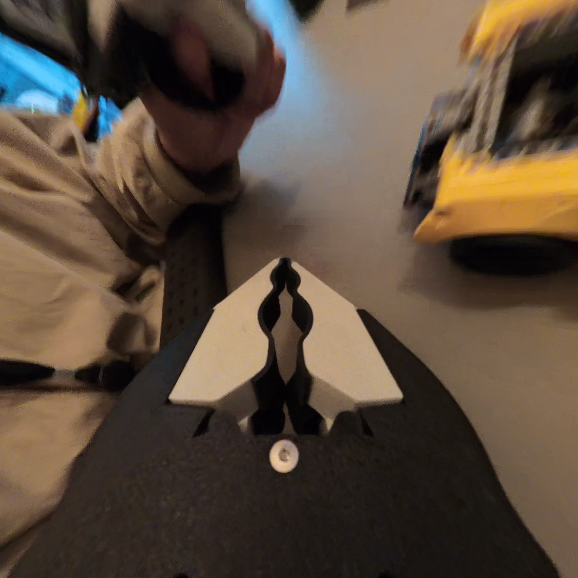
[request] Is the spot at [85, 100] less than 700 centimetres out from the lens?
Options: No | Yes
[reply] Yes
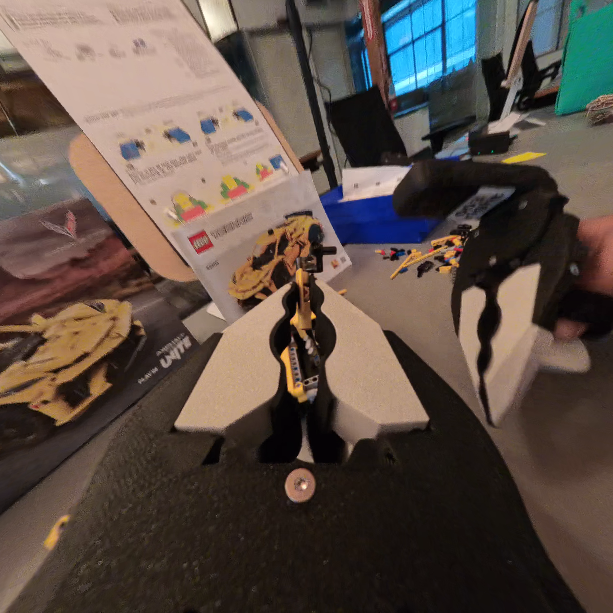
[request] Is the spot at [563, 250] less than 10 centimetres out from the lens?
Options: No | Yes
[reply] No
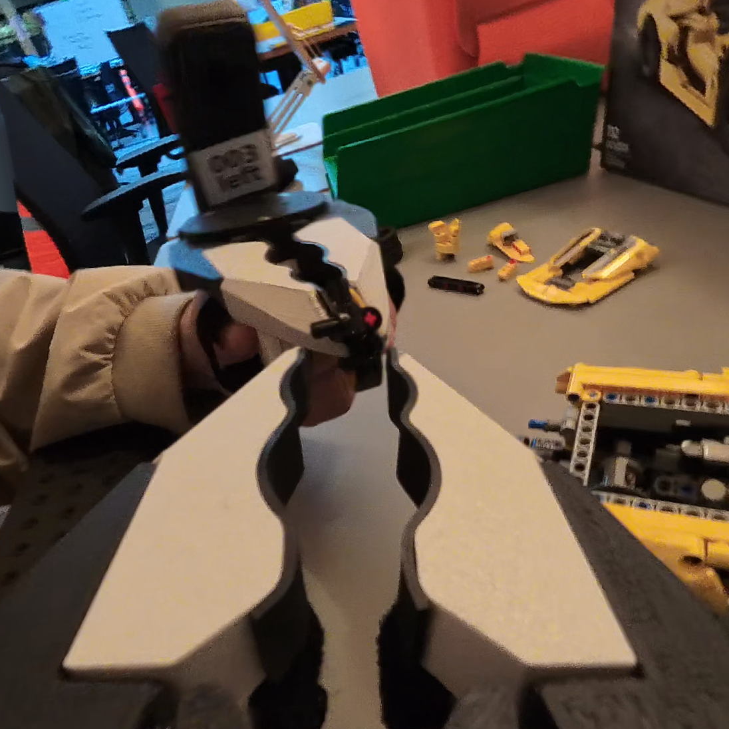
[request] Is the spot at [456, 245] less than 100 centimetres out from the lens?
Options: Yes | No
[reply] Yes
